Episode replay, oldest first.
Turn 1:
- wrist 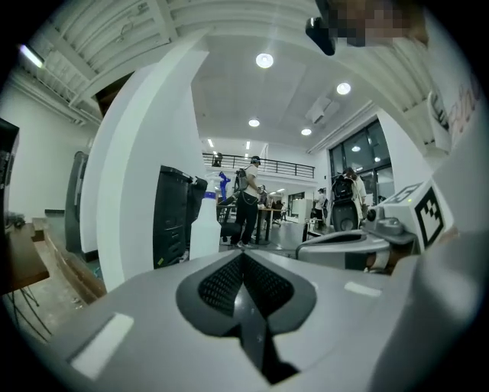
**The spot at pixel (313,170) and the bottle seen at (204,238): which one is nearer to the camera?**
The bottle seen at (204,238).

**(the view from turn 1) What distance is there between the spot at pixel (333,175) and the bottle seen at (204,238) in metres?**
About 7.5 metres.

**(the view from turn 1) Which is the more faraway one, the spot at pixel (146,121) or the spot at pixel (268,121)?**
The spot at pixel (268,121).

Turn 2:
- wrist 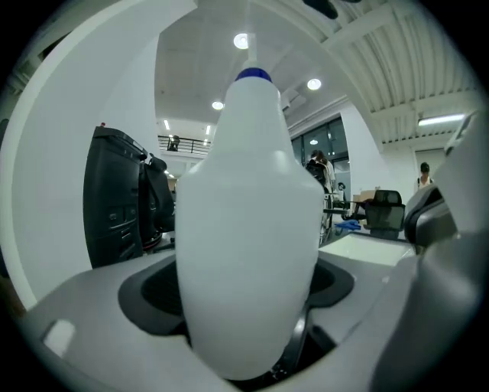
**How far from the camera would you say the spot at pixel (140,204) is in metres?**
About 0.9 metres.

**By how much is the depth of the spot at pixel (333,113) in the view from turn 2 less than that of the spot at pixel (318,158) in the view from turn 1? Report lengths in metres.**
2.9 metres.

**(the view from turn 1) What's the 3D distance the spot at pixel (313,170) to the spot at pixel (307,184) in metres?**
About 1.1 metres.

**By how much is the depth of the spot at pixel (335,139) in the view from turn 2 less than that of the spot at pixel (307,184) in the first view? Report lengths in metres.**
2.4 metres.

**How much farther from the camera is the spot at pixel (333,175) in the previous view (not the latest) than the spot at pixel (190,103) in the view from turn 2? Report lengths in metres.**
0.9 metres.

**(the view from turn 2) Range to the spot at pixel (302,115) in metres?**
About 4.9 metres.

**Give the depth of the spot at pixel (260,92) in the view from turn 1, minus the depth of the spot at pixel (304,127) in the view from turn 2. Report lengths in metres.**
-0.9 metres.

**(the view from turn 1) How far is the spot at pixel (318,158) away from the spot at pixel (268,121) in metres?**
About 3.9 metres.

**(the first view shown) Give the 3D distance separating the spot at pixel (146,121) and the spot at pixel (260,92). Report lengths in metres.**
About 6.1 metres.

